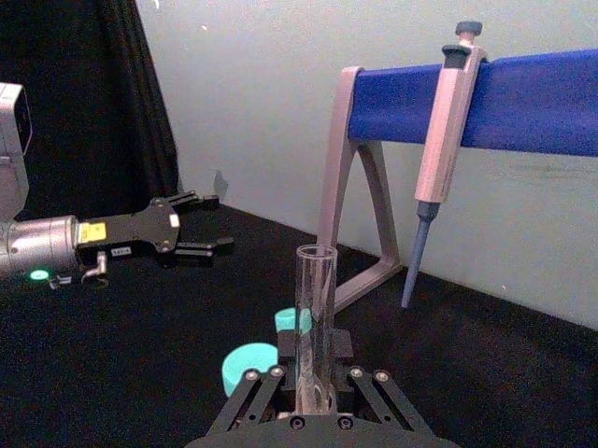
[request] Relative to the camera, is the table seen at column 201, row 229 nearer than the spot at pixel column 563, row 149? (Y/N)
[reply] N
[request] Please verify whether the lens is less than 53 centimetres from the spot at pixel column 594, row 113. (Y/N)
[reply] Y
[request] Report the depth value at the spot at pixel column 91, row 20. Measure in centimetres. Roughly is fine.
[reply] Around 83 centimetres
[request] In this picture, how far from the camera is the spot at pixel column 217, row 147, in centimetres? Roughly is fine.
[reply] Around 82 centimetres
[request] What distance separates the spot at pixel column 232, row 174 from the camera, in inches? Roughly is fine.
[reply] Around 32 inches
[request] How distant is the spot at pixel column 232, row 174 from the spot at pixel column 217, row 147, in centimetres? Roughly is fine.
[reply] Around 7 centimetres
